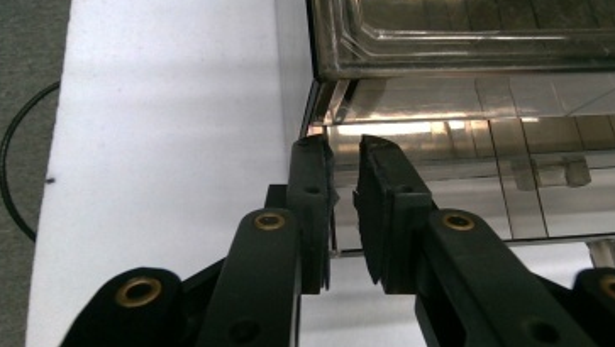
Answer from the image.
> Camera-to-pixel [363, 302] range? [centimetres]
16.0 cm.
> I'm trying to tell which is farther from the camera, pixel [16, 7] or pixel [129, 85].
Pixel [16, 7].
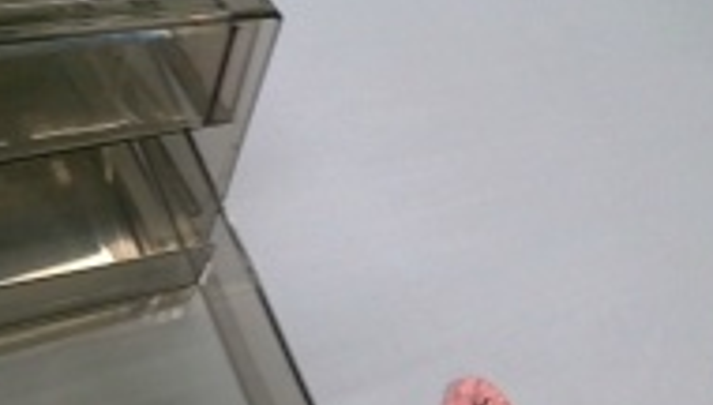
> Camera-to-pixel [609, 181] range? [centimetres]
34.2 cm.
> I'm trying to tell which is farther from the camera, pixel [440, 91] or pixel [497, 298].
Pixel [440, 91].
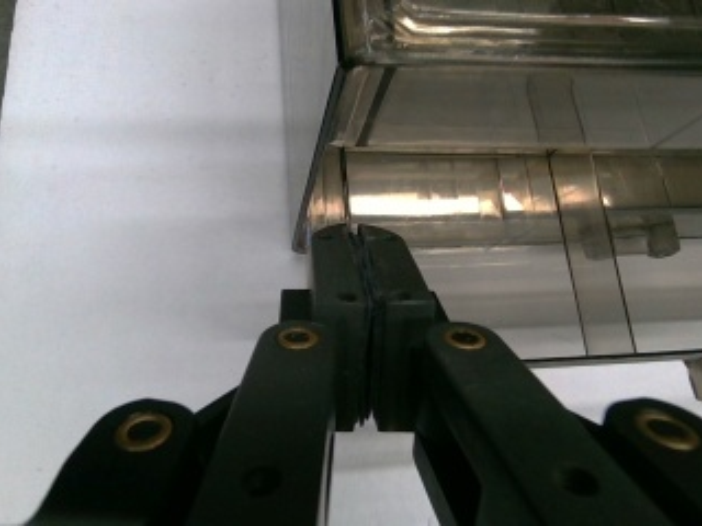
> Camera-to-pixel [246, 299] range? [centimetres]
16.4 cm.
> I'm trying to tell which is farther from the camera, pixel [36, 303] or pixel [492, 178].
Pixel [492, 178].
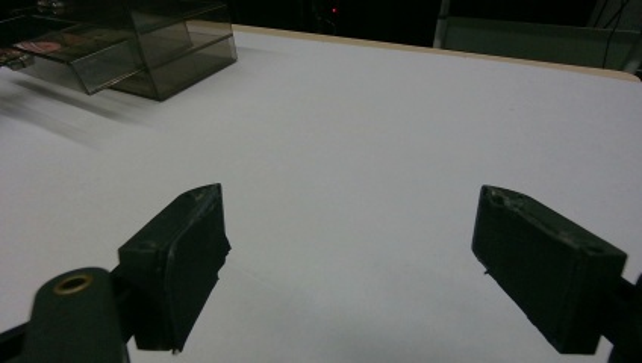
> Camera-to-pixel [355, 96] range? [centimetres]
34.1 cm.
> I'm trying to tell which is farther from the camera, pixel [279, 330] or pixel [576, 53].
Pixel [576, 53].
